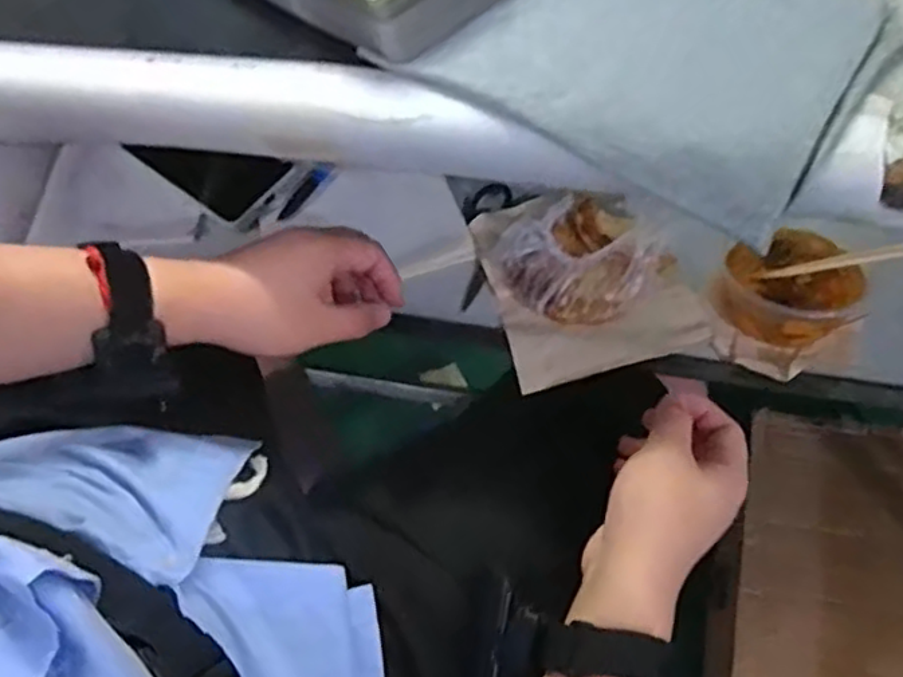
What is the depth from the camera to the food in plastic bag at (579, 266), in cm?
54.2
